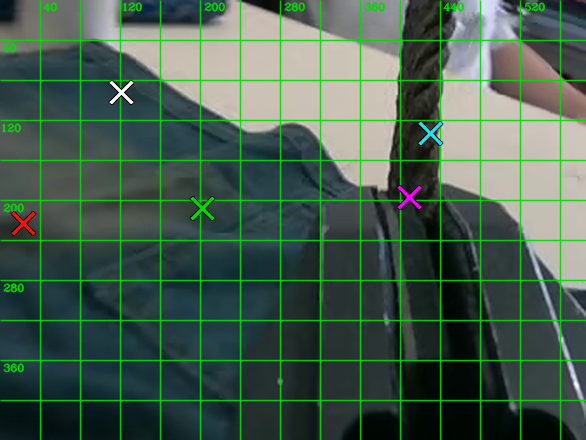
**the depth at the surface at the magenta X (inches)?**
~3.3 inches

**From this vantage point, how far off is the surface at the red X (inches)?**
~10.4 inches

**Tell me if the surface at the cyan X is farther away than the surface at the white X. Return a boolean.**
False

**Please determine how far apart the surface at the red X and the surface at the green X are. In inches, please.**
~3.0 inches

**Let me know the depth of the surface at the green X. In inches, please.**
~12.1 inches

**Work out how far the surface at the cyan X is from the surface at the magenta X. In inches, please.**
~0.3 inches

